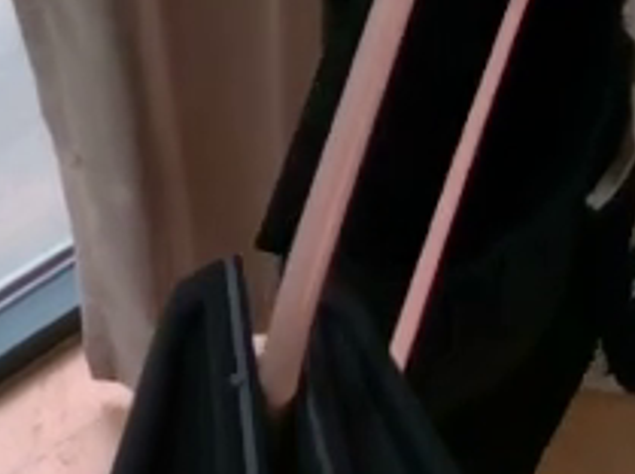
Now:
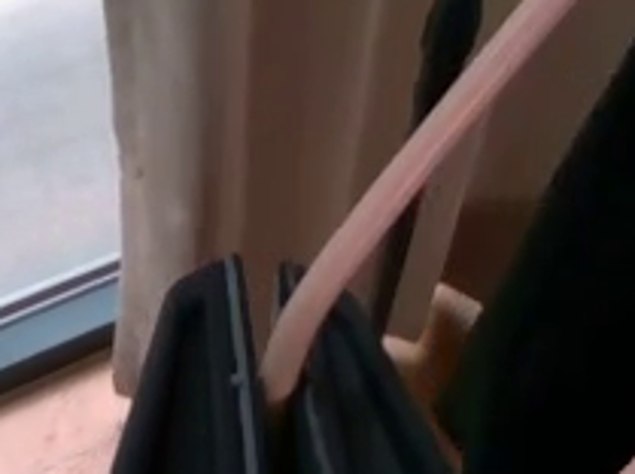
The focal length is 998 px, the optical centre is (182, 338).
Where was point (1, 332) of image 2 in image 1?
out of view
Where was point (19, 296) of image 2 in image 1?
out of view
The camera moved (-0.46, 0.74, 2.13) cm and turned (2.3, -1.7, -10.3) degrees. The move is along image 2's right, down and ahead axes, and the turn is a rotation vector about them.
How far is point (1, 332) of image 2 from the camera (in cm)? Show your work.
Match in image 1: out of view, so can't triangulate
Depth ≈ 145.3 cm
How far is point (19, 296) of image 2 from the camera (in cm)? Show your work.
Match in image 1: out of view, so can't triangulate
Depth ≈ 148.3 cm
